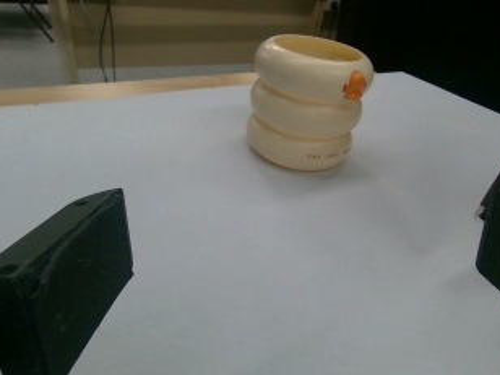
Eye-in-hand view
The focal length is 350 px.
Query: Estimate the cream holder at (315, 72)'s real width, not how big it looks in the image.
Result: 10 centimeters
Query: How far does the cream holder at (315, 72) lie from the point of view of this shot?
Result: 27 centimeters
